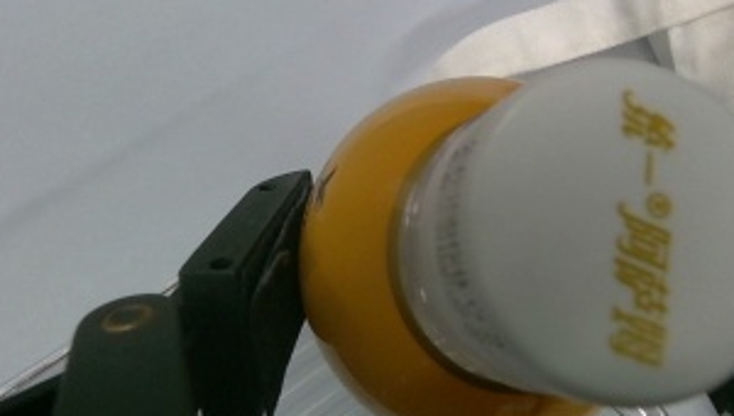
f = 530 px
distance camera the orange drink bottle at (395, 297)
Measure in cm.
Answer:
The camera is 7.3 cm from the orange drink bottle at (395, 297).
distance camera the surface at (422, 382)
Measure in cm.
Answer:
The camera is 7.5 cm from the surface at (422, 382).
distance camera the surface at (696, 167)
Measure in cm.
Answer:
The camera is 4.7 cm from the surface at (696, 167).
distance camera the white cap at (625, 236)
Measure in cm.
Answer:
The camera is 4.6 cm from the white cap at (625, 236).
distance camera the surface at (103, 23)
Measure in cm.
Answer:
The camera is 22.0 cm from the surface at (103, 23).
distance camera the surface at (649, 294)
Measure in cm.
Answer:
The camera is 4.5 cm from the surface at (649, 294).
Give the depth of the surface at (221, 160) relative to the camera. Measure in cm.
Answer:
It's 22.2 cm away.
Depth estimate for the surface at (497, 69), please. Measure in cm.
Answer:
The surface at (497, 69) sits about 20.5 cm away.
